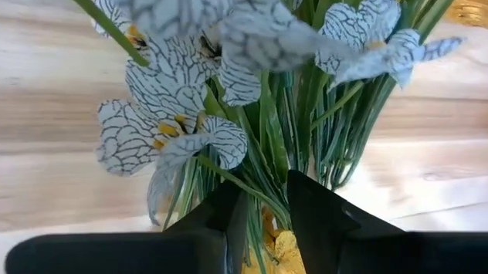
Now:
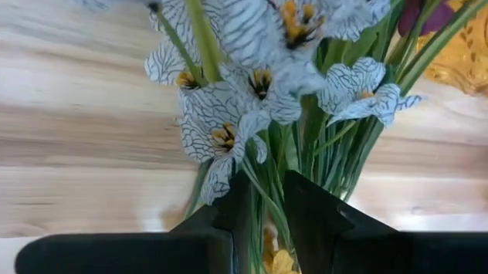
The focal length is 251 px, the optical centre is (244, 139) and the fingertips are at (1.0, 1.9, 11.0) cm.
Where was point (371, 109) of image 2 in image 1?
[386, 63]
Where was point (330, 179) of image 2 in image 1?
[330, 149]
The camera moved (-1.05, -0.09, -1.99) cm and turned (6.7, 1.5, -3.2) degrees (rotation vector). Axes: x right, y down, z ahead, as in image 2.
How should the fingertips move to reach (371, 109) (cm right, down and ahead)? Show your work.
Same point in image 1: (386, 63)
Lens distortion: small
Without the rotation = (386, 63) rotated by (-6.7, -1.5, 3.2) degrees = (377, 102)
Disparity in y = 102 - 109 = -7 px, too small to triangulate
Depth by eye ≈ 11.2 cm
Right of the camera = (x - centre x) · depth / focal length = (371 - 244) · 11.2 / 251 = 5.7 cm
Down from the camera = (y - centre y) · depth / focal length = (109 - 139) · 11.2 / 251 = -1.3 cm
Offset = (right, down, depth) - fingertips = (5.7, -1.3, 11.2) - (1.0, 1.9, 11.0) = (4.7, -3.2, 0.2) cm
Between the fingers? no
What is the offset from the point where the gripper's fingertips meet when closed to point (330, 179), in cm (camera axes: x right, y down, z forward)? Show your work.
Same point in image 1: (330, 149)
Lens distortion: small
Without the rotation = (330, 149) rotated by (-6.7, -1.5, 3.2) degrees = (322, 183)
Disparity in x = 322 - 330 = -8 px, too small to triangulate
Depth by eye ≈ 12.6 cm
Right of the camera = (x - centre x) · depth / focal length = (330 - 244) · 12.6 / 251 = 4.3 cm
Down from the camera = (y - centre y) · depth / focal length = (179 - 139) · 12.6 / 251 = 2.0 cm
Offset = (right, down, depth) - fingertips = (4.3, 2.0, 12.6) - (1.0, 1.9, 11.0) = (3.3, 0.1, 1.6) cm
Between the fingers? no
